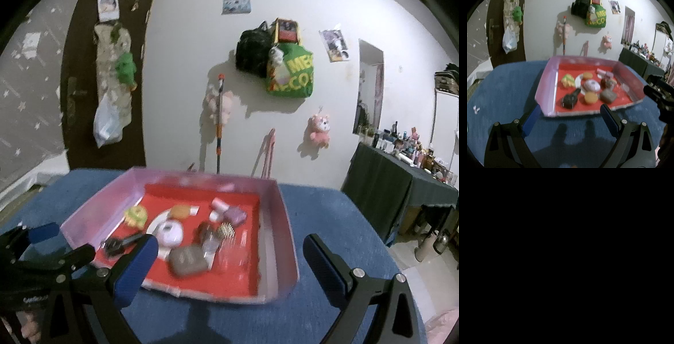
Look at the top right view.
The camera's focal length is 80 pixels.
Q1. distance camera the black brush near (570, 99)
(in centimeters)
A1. 18.8 centimeters

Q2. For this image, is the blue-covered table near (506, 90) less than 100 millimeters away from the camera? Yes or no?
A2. no

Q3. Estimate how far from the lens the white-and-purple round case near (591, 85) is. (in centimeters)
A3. 23.4 centimeters

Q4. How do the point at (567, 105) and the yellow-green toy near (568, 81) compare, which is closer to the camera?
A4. the point at (567, 105)

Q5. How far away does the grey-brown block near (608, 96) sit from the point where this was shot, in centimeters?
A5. 20.8 centimeters

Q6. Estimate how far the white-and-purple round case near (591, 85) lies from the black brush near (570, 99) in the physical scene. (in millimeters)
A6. 86 millimeters

